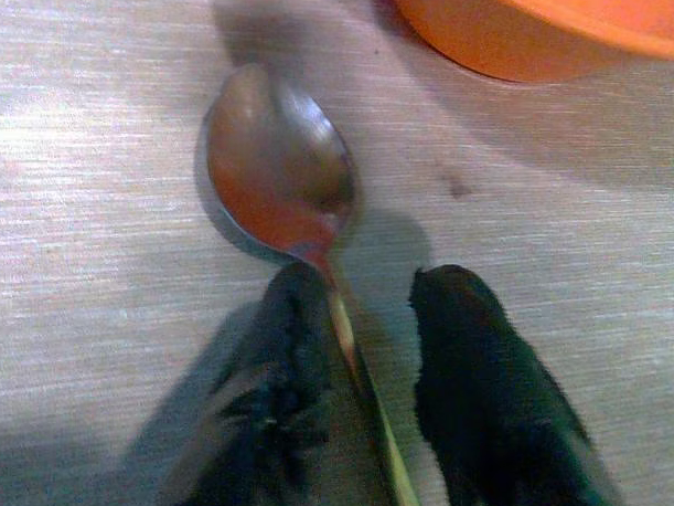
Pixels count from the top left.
Estimate the real-world distance between the spot at (x=644, y=106) and the thin handle at (x=345, y=323). Answer in mm. -> I'd say 139 mm.
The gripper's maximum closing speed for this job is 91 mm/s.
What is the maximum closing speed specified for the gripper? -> The maximum closing speed specified for the gripper is 91 mm/s.
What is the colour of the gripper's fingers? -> Black or very dark
How far away does the spot at (x=410, y=168) sit from the point where this was shot (mm)? -> I'd say 129 mm.
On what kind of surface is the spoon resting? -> A flat, light grey surface
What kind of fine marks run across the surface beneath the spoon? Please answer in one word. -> Lines
